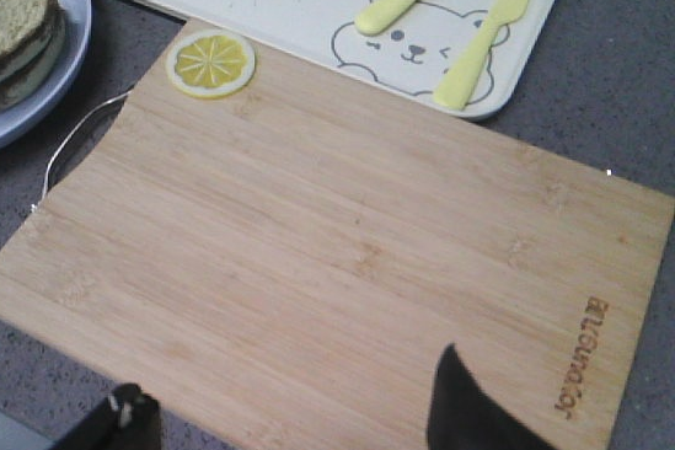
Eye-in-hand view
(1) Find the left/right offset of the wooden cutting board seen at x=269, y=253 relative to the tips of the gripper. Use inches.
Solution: left 0.4 inches
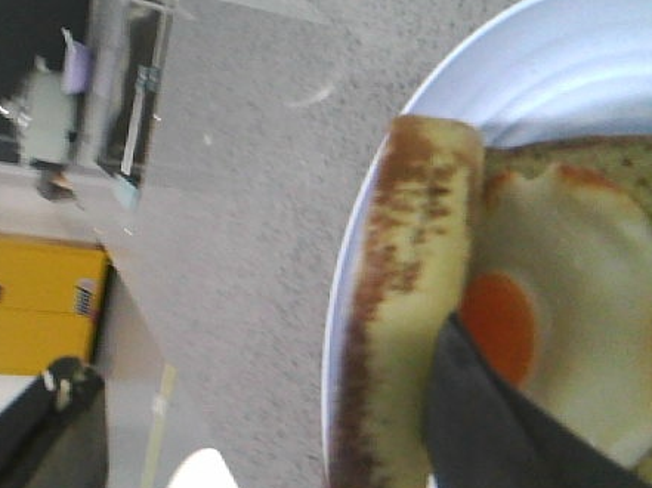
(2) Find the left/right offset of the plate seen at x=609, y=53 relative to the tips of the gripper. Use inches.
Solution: right 3.8 inches
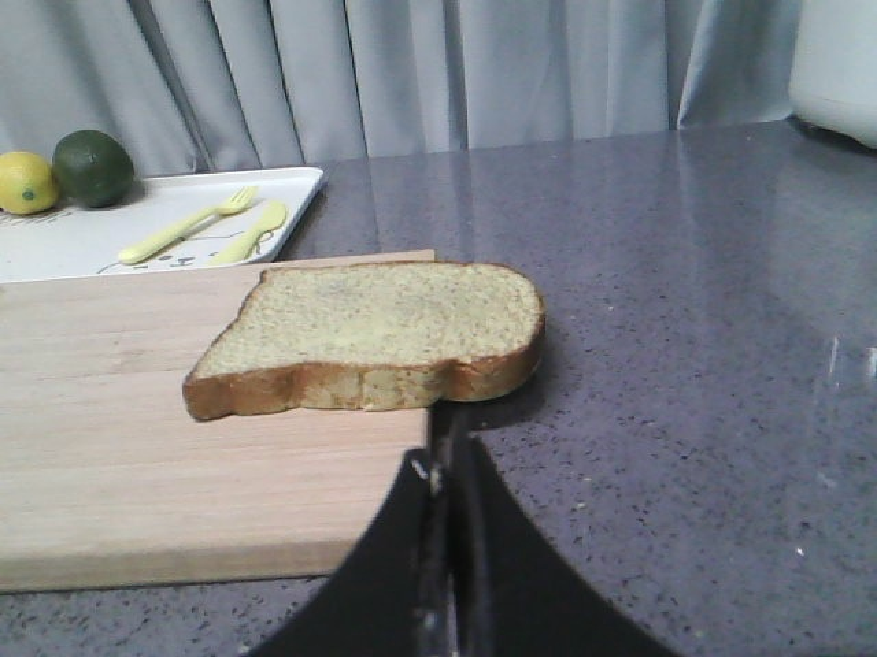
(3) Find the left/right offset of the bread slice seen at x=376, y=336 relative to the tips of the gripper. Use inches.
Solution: left 1.1 inches
